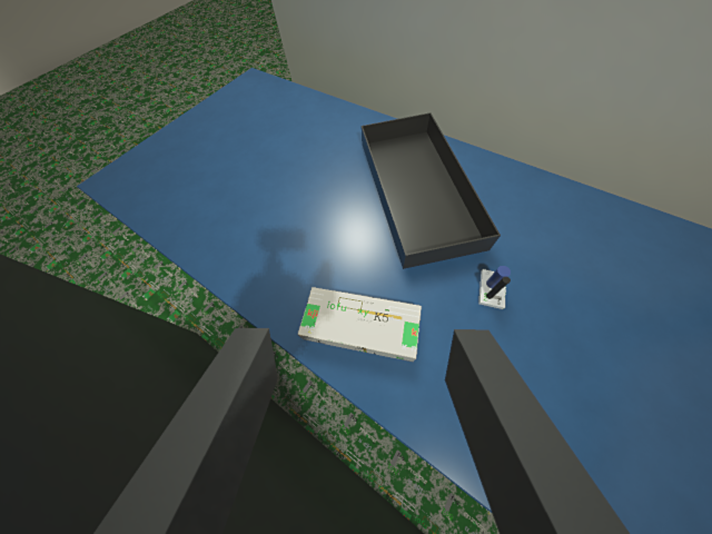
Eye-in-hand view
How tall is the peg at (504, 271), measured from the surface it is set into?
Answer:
5.0 cm
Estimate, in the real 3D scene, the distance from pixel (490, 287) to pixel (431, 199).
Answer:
22.5 cm
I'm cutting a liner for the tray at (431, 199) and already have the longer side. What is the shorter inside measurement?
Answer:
16.6 cm
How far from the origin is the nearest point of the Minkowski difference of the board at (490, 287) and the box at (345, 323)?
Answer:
10.7 cm
